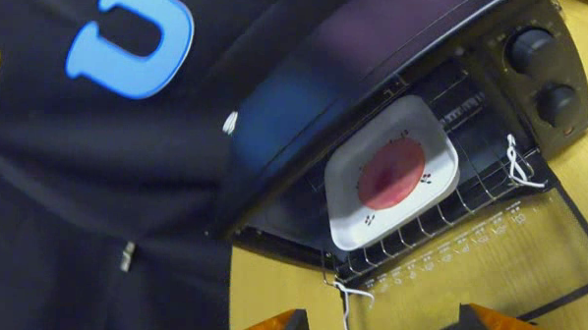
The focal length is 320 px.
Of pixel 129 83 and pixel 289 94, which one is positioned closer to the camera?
pixel 289 94

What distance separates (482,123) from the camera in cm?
30.4

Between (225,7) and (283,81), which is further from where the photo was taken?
(225,7)

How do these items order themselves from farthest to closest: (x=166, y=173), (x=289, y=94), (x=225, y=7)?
(x=166, y=173), (x=225, y=7), (x=289, y=94)

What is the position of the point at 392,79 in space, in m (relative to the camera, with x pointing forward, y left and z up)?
(0.183, -0.057, 0.061)

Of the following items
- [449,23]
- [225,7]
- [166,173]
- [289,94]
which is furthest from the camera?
[166,173]

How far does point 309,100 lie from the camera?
25.5cm

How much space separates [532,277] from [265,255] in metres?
0.255

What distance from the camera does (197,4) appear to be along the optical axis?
24.47 inches

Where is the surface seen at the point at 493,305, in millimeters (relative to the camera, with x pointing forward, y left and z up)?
(224, -172, -149)

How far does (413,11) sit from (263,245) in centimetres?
26.6

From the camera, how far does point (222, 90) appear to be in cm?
78.1

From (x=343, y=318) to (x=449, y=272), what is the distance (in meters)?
0.150

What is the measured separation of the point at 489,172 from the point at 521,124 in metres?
0.063

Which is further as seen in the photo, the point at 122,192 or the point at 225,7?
the point at 122,192

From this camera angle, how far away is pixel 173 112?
812 millimetres

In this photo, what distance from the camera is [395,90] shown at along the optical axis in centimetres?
18.7

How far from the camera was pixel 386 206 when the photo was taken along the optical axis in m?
0.278

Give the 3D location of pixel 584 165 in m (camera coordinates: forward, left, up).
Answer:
(0.212, -0.268, 0.004)

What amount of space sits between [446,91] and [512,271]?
0.241m

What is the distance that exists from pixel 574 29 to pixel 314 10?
0.526 meters

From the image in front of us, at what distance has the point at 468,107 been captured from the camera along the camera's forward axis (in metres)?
0.321

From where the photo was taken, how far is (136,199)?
0.896 m
